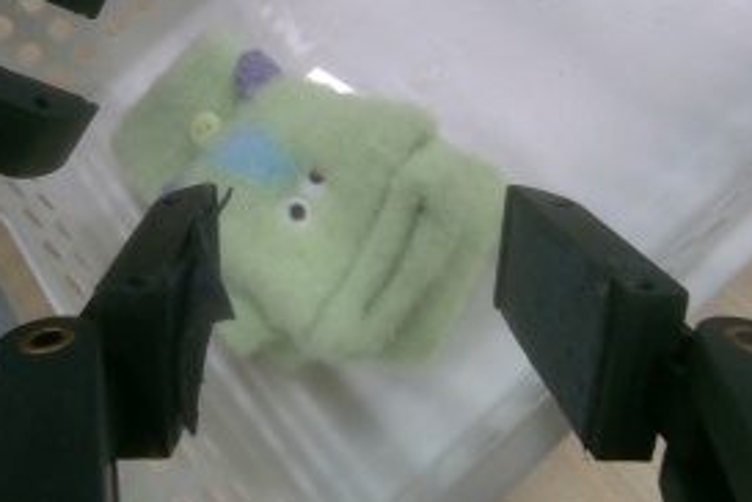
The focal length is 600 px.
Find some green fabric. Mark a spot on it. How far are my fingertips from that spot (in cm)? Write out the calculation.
Where the fingertips would meet: at (351, 222), depth ≈ 11.2 cm
Green fabric: at (359, 222), depth ≈ 15.9 cm
Ahead = object depth - fingertip depth = 15.9 - 11.2 = 4.7 cm
Right of the fingertips ≈ 0.6 cm
Down from the fingertips ≈ 0.3 cm
Distance = √(ahead² + right² + down²) = √(4.7² + 0.6² + 0.3²) = 4.7 cm
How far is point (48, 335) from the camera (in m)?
0.07
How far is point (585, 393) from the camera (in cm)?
7.5
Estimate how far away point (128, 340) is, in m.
0.07
